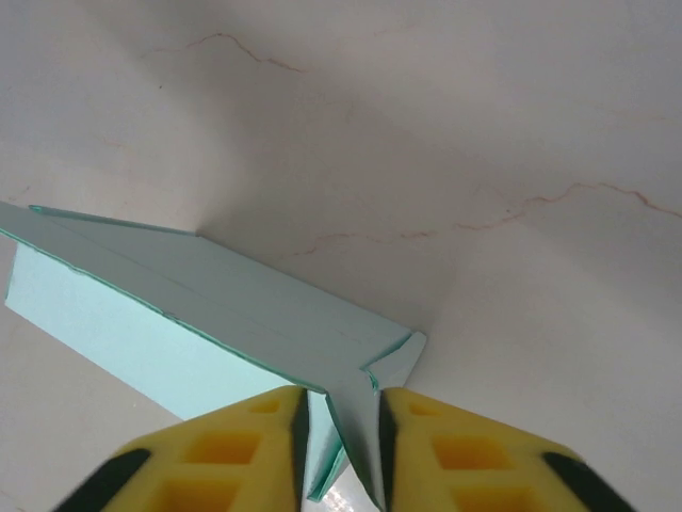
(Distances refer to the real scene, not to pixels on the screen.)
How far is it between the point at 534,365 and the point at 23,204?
368mm

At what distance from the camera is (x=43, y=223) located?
16.0cm

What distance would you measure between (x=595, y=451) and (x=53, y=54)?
43.7 centimetres

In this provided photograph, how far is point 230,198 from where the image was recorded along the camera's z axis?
0.844ft

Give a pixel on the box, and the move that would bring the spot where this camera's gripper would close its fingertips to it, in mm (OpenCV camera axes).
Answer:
[213,309], offset (-41, -16, 40)

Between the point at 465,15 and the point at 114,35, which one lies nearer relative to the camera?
the point at 465,15

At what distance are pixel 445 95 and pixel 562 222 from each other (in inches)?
3.42

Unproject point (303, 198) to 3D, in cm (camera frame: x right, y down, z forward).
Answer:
(-2.1, -3.3, 24.1)

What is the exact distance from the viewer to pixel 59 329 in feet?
0.508

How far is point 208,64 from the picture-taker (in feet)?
0.891

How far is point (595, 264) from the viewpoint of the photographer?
189mm

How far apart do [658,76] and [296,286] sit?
7.67 inches

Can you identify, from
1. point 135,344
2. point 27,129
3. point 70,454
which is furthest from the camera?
point 27,129

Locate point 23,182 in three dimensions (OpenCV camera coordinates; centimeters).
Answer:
(-24.4, -5.7, 32.2)

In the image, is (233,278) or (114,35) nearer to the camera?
(233,278)

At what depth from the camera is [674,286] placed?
0.179 m

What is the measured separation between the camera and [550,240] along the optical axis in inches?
7.73

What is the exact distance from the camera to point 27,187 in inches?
12.60
